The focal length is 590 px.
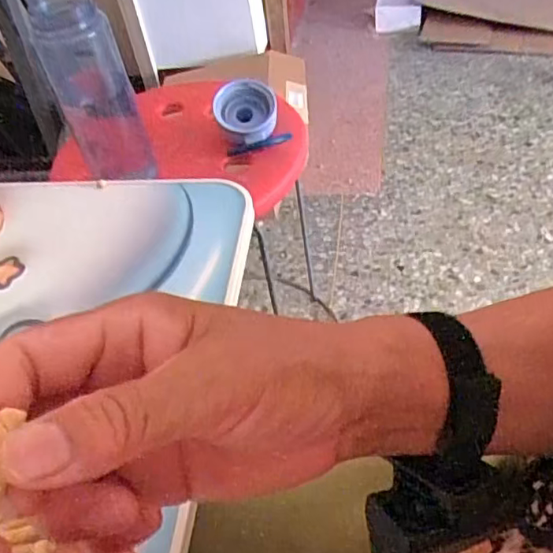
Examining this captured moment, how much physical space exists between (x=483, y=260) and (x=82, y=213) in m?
0.758

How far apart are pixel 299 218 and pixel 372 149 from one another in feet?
0.735

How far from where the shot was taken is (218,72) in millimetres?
1147

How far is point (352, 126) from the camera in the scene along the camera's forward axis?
4.110ft

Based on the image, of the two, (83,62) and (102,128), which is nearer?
(83,62)

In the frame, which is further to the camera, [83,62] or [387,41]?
[387,41]

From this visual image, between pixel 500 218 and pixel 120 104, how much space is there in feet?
2.497

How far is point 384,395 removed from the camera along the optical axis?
0.737 ft

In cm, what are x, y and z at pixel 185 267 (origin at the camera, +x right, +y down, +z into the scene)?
(-7.4, -0.7, 48.2)

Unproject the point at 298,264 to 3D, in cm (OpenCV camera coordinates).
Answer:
(4.0, -2.3, 109.2)

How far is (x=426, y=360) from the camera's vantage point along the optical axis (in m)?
0.237

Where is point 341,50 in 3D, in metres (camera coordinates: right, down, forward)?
(0.147, -0.510, 1.334)

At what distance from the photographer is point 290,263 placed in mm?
1093

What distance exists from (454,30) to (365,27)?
0.200m

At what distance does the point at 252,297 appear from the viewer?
1053 millimetres

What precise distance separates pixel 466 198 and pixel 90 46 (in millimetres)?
799

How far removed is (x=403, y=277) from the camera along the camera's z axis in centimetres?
104.3

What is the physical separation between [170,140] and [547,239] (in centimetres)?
69.8

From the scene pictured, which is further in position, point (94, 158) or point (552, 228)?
point (552, 228)

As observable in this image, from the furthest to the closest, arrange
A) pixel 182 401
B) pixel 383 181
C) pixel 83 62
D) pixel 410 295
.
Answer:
pixel 383 181
pixel 410 295
pixel 83 62
pixel 182 401

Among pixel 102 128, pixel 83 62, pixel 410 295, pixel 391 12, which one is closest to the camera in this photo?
pixel 83 62

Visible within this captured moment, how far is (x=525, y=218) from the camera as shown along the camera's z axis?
1089 millimetres

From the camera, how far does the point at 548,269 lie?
101.4 centimetres
